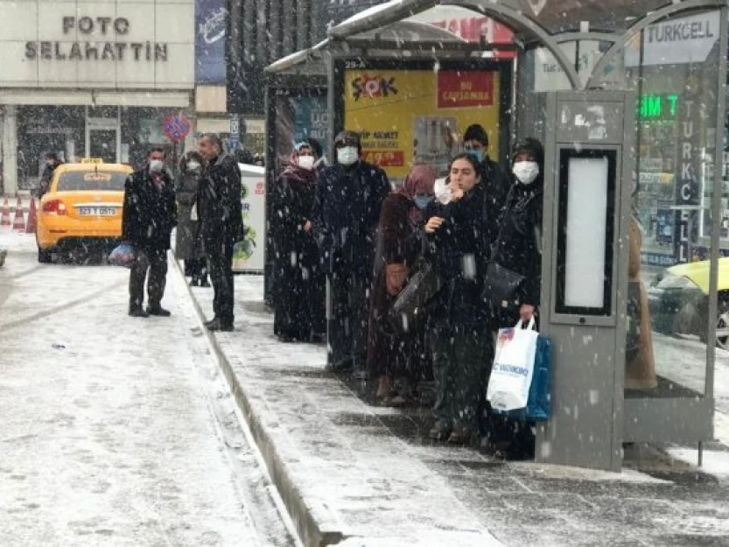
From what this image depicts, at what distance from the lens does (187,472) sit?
776 centimetres

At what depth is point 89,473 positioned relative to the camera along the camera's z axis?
7.63 m

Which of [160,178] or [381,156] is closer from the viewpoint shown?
[381,156]

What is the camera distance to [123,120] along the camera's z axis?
1922 inches

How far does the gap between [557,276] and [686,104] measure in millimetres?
1285

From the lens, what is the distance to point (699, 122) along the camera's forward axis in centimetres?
755

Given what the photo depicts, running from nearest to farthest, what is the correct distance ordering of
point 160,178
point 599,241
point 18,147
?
point 599,241
point 160,178
point 18,147

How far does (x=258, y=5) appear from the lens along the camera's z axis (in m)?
34.0

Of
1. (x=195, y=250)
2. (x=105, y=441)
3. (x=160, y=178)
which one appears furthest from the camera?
(x=195, y=250)

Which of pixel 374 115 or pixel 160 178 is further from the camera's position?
pixel 160 178

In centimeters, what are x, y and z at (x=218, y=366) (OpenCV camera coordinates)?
(-123, 78, 1187)

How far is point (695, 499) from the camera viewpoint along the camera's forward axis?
22.3ft

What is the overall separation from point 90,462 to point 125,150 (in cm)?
4188

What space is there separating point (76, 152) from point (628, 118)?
142ft

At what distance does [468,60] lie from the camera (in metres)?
10.8

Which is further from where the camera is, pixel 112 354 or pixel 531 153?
pixel 112 354

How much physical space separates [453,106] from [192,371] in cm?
306

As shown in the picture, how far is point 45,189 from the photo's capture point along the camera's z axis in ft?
86.2

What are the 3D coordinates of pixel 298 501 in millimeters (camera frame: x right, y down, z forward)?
(-297, 1029, 6362)

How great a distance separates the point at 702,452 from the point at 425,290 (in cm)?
181

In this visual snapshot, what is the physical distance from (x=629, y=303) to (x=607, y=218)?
2.63 feet

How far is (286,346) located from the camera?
12.3 m

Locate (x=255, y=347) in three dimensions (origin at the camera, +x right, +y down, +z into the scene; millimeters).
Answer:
(-939, 638, 12060)
